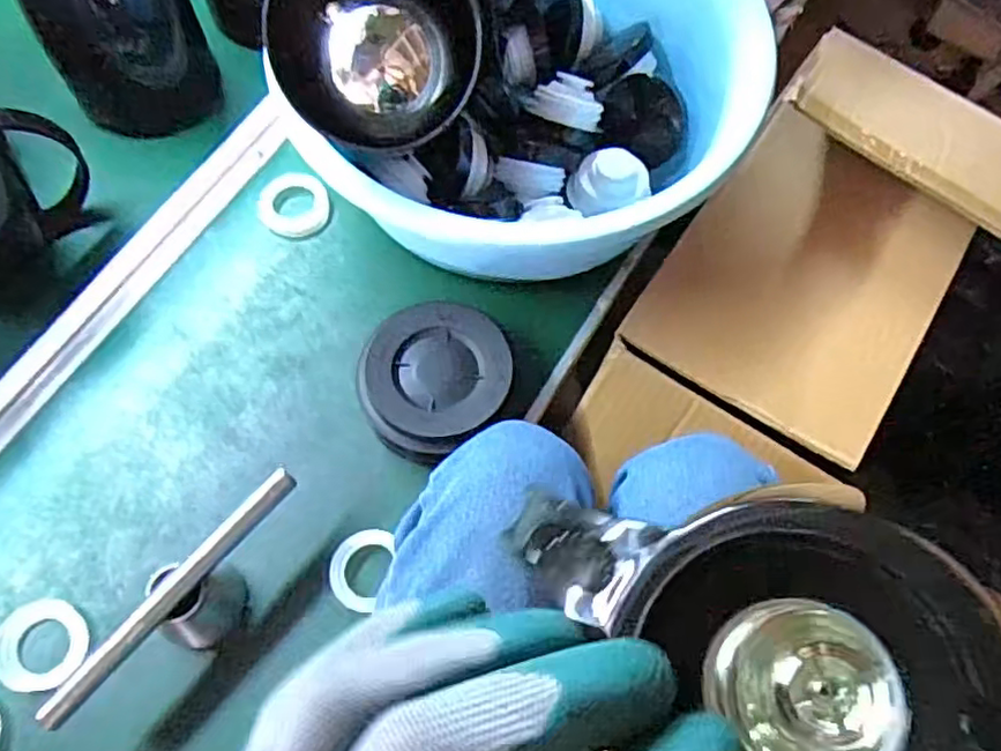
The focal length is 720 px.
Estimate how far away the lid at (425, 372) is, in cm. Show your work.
Edges: (435, 301), (435, 462)
True size across the line of sight ≈ 12.4 cm
Apparent size = 462 - 301 = 161 px
Depth = focal length · true size / apparent size = 720 · 12.4 / 161 = 55.5 cm
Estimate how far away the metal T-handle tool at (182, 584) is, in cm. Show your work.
Edges: (286, 471), (42, 728)
True size across the line of sight ≈ 23.5 cm
Apparent size = √((286 - 42)² + (728 - 471)²) = 354 px
Depth = focal length · true size / apparent size = 720 · 23.5 / 354 = 47.8 cm
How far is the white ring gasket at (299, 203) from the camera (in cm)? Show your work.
Edges: (257, 207), (332, 207)
True size across the line of sight ≈ 6.5 cm
Apparent size = 332 - 257 = 75 px
Depth = focal length · true size / apparent size = 720 · 6.5 / 75 = 62.4 cm
